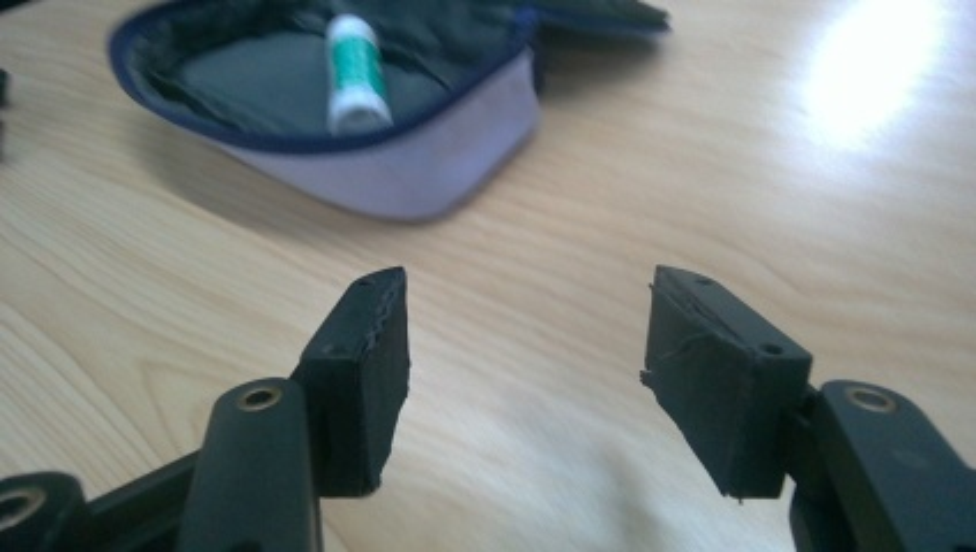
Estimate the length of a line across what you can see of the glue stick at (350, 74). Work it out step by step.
Real span ≈ 2.1 cm
Edge pixels: (332, 74), (380, 74)
Span in the image = 380 − 332 = 48 px
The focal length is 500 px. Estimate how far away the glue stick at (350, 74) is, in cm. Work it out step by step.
Distance from the camera = focal length × real span ÷ span in the image = 500 × 2.1 ÷ 48 = 21.9 cm
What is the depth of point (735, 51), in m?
0.27
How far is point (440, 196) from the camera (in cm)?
18.8
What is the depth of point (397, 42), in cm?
28.2
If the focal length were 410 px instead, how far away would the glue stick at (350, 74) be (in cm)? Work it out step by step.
Distance from the camera = focal length × real span ÷ span in the image = 410 × 2.1 ÷ 48 = 17.9 cm
